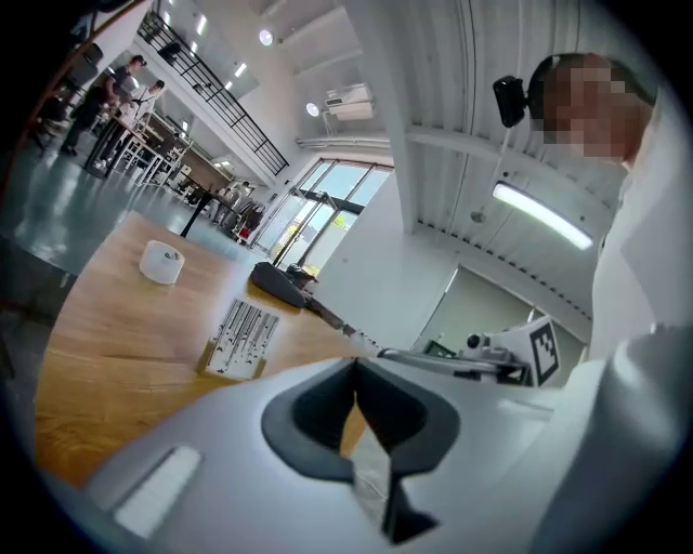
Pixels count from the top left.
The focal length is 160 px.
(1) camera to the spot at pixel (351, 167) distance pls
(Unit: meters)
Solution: 4.47 meters
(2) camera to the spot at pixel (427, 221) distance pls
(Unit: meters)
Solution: 2.89 meters
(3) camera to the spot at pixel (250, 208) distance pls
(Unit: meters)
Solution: 4.01 meters
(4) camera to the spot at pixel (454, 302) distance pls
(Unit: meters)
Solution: 2.61 meters
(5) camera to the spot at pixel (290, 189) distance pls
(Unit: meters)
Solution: 4.65 meters
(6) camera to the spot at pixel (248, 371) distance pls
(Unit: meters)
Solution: 0.23 meters
